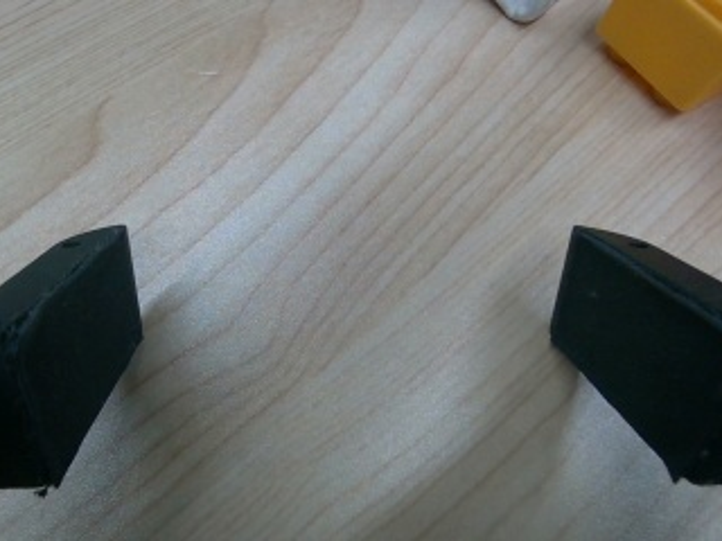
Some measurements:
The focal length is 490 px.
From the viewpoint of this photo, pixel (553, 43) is 137 mm away.
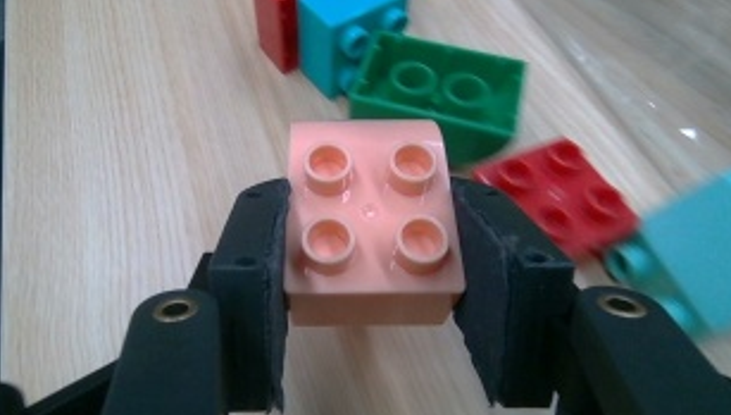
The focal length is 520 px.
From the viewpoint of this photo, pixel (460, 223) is 91 mm away.
